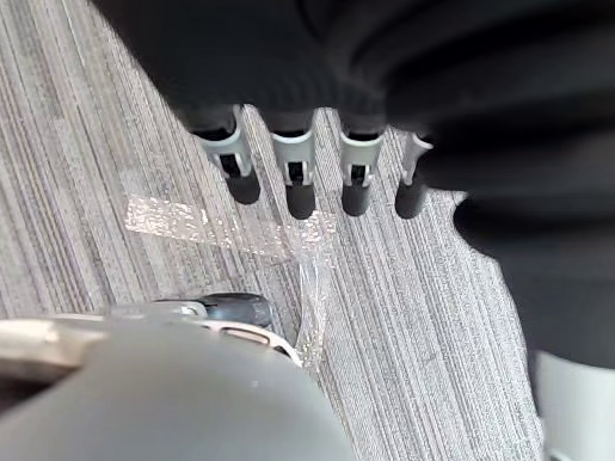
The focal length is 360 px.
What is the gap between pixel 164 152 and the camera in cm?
55.4

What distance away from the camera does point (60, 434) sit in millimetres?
91

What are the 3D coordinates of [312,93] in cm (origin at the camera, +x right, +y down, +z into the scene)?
(0.1, -3.0, 8.3)

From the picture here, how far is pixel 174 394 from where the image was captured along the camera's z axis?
0.12 meters

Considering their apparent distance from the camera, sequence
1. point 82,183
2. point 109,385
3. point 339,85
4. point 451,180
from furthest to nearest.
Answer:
point 82,183 > point 109,385 > point 339,85 > point 451,180

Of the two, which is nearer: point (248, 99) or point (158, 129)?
point (248, 99)

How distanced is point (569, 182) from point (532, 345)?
0.106 feet

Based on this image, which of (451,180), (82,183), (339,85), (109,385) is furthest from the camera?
(82,183)

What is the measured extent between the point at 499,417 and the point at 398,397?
0.20m

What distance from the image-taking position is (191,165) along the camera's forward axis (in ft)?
1.83

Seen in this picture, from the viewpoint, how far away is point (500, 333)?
595 millimetres

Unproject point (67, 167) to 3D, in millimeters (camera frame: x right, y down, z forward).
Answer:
(-326, -83, 538)

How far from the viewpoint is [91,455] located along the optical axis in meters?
0.09

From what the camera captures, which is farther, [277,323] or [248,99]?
[277,323]

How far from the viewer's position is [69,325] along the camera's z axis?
0.13m

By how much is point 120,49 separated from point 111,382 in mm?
571

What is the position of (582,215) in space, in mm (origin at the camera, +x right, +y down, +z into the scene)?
(36, -2, 45)

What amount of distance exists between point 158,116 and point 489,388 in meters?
0.68

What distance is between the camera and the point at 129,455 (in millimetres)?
92

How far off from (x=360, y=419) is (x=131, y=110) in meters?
0.57

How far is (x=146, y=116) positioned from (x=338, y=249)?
1.100 feet

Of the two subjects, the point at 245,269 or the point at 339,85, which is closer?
the point at 339,85

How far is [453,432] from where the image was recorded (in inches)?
22.57
